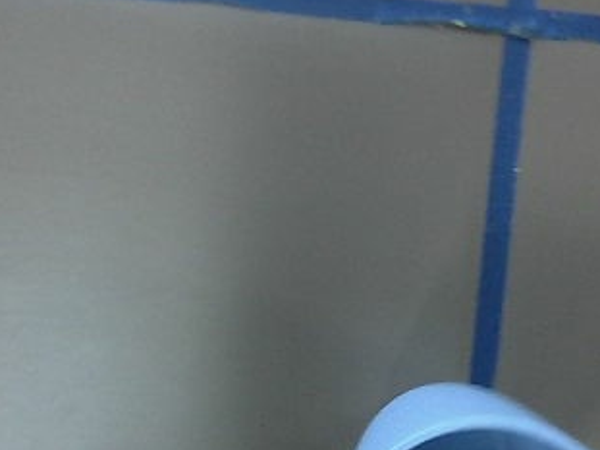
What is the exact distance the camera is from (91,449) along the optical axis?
36.2cm

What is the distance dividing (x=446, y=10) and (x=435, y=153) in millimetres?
53

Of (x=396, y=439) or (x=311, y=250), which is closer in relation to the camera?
(x=396, y=439)

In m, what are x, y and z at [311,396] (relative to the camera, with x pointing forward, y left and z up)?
(0.356, -0.005, -0.069)

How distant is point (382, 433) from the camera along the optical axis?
0.301m

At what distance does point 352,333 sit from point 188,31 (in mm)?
131

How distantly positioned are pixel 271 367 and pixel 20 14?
0.165m

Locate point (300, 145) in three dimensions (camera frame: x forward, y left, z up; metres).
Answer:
(0.348, 0.000, 0.030)

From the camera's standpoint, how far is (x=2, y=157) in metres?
0.352

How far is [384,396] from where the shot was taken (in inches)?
13.98

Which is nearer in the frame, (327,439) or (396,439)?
(396,439)

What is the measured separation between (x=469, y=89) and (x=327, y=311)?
102 millimetres

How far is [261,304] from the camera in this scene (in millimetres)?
354

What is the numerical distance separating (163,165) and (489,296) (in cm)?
13.7

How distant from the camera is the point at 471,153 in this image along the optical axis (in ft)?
1.133

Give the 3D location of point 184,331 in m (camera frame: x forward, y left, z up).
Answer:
(0.356, 0.046, -0.042)

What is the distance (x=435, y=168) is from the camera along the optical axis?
34.6cm

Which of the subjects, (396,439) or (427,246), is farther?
(427,246)

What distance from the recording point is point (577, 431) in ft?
1.158

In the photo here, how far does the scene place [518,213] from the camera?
1.137 feet

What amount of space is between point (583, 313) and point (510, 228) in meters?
0.045
